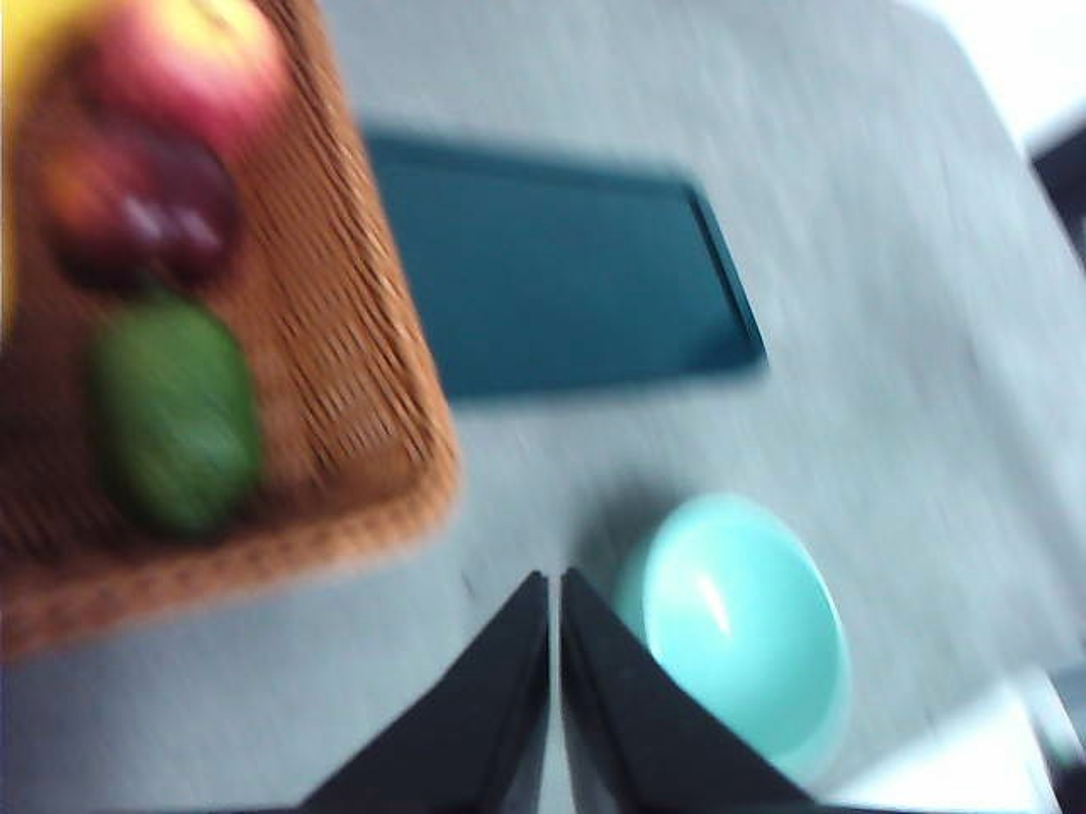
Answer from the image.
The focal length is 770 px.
Q: If you stood in front of the camera looking at it, would the red fruit @ <138, 199> be on your right?
A: Yes
Q: Which side of the photo, top or bottom, should a crop start from so that the red fruit @ <138, 199> disappears before the avocado?
A: Top
Q: To crop the red fruit @ <138, 199> out of the photo while keeping the avocado, which edge should you trim from: bottom or top?
A: Top
